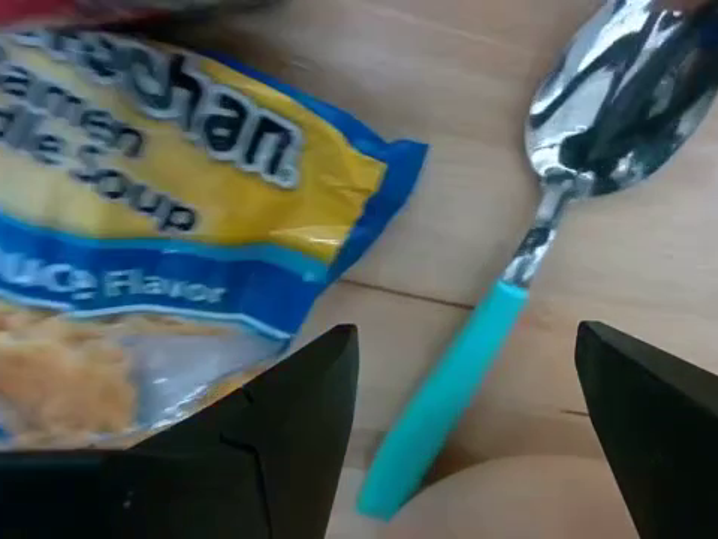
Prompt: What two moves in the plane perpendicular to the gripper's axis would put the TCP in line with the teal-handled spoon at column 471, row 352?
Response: Right by 0.002 m; down by 0.021 m

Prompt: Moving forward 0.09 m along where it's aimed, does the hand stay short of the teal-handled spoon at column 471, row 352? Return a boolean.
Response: False

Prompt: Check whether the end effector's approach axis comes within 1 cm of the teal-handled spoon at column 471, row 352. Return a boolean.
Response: False

